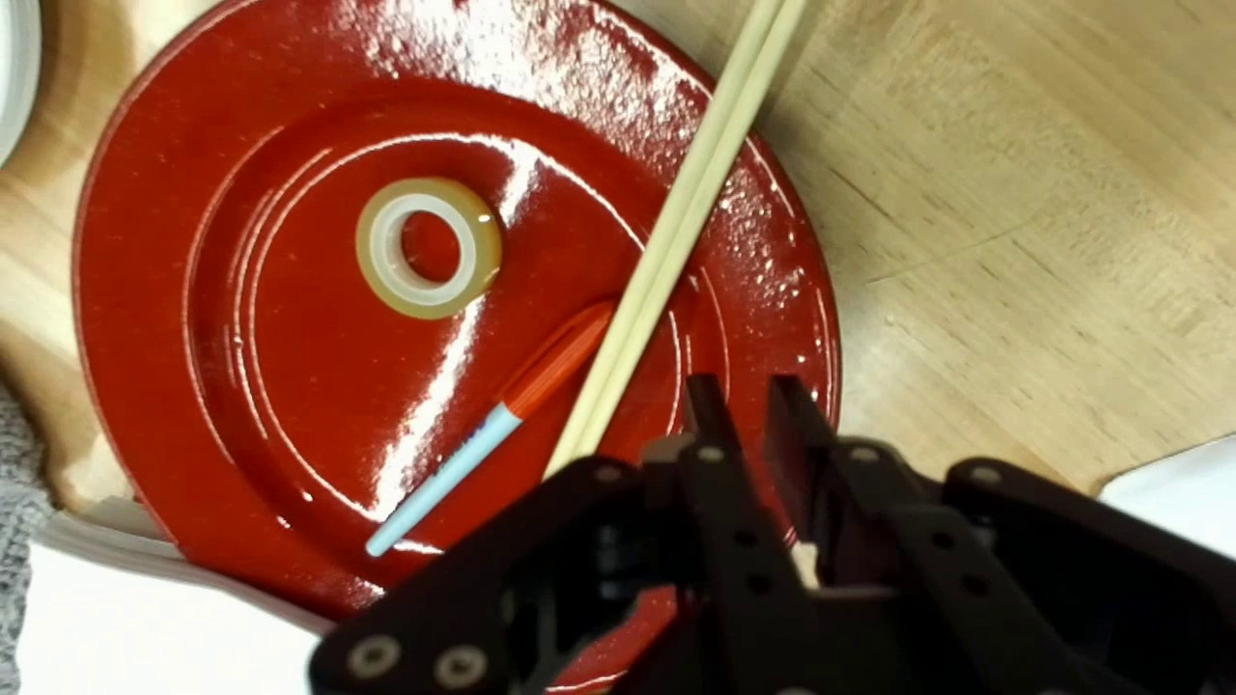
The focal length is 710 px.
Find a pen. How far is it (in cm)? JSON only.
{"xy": [455, 474], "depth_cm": 25.8}
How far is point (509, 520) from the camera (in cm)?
10.7
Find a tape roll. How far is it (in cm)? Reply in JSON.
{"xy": [476, 233], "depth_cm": 22.8}
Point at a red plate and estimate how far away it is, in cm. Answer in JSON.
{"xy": [135, 289], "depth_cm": 24.3}
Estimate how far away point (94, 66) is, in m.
0.24
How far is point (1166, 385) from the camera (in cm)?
22.6
